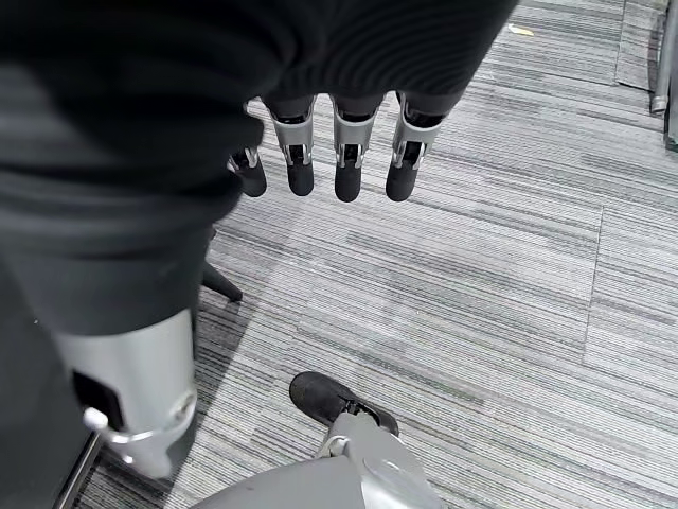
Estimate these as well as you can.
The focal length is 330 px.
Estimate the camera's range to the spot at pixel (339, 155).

6.5 inches from the camera.

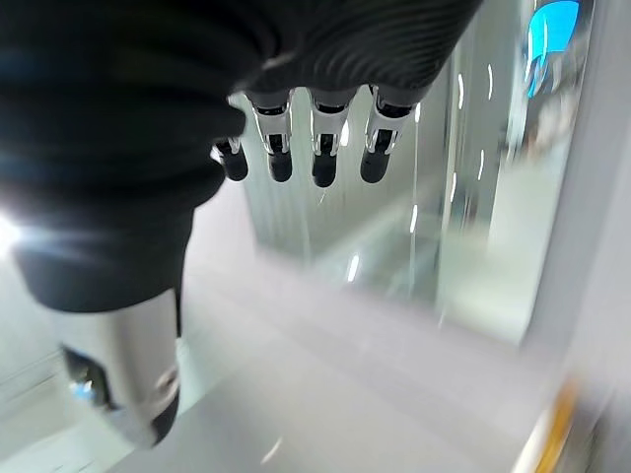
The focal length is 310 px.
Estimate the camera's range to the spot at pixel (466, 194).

16.4 inches from the camera.

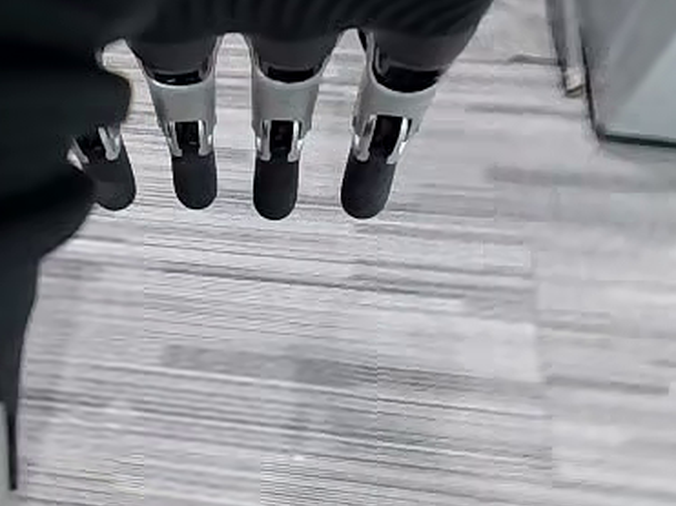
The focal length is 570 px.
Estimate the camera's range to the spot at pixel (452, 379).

24.9 inches from the camera.

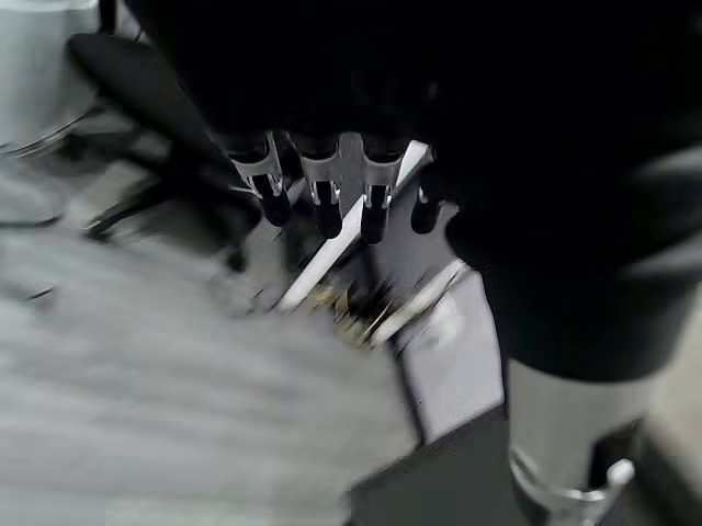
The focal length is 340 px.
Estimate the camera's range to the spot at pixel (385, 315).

43.1 inches from the camera.

